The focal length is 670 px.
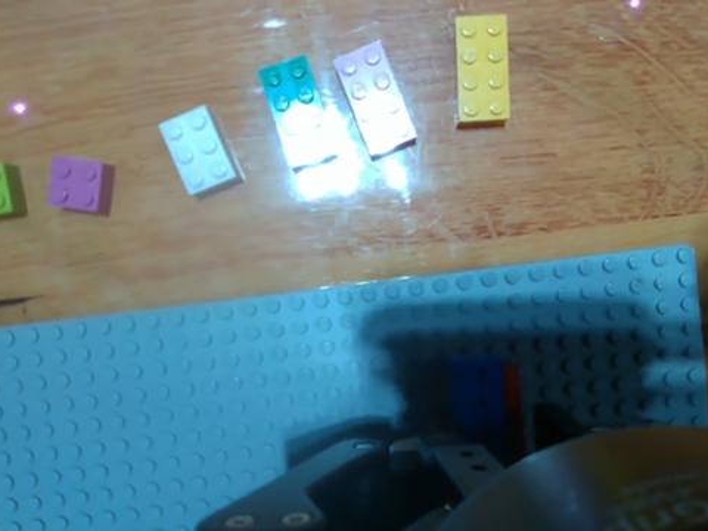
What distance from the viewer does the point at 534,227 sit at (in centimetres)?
22.1

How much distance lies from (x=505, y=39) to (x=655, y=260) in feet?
0.285

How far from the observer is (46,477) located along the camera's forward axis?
22.8 cm

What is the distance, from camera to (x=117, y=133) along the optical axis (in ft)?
0.737

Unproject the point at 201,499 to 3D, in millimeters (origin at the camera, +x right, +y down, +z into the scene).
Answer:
(-51, 78, 226)

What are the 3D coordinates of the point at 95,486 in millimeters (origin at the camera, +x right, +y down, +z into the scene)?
(-87, 74, 228)

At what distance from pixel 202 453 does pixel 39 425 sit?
0.055 m

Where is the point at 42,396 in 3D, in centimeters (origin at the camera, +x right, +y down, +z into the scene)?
(-10.3, 4.3, 22.6)

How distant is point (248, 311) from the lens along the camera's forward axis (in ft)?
0.726

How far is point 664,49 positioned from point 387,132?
3.76 inches

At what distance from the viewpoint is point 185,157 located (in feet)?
0.702

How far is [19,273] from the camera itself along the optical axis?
228 millimetres

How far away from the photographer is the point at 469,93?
0.211 m

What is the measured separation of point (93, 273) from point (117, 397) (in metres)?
0.042

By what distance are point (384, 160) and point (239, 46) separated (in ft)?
0.197

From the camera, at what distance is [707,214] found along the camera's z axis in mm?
219

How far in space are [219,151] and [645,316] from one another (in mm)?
149

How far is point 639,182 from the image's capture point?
219mm
